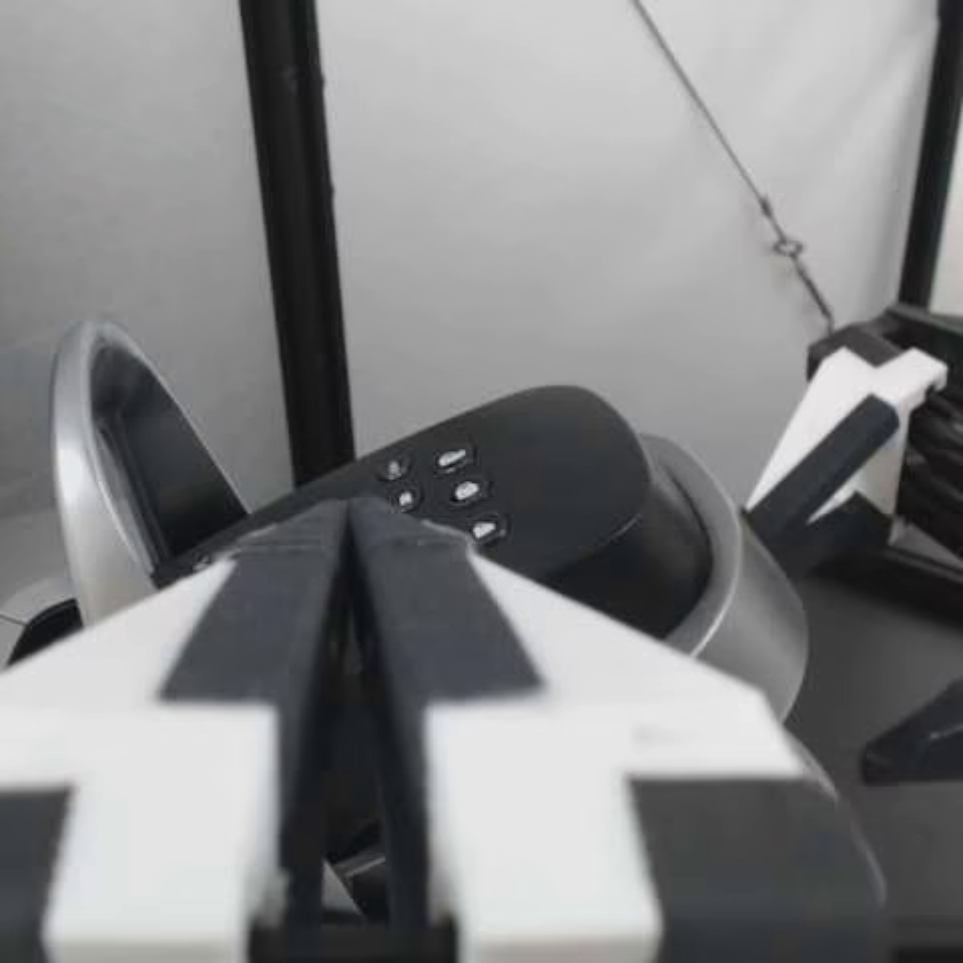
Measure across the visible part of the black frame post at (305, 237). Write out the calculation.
Actual size ≈ 2.5 cm
Endpoints: (267, 242), (334, 235)
Apparent size = √((334 − 267)² + (242 − 235)²) = 67 px
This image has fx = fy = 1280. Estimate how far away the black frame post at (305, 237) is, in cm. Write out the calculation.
Depth = focal length × actual size ÷ apparent size = 1280 × 2.5 ÷ 67 = 47.8 cm
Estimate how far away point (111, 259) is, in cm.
43.4
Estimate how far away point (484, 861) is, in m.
0.06
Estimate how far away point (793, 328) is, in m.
0.81
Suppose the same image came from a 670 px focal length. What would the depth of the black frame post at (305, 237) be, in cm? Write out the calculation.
Depth = focal length × actual size ÷ apparent size = 670 × 2.5 ÷ 67 = 25.0 cm
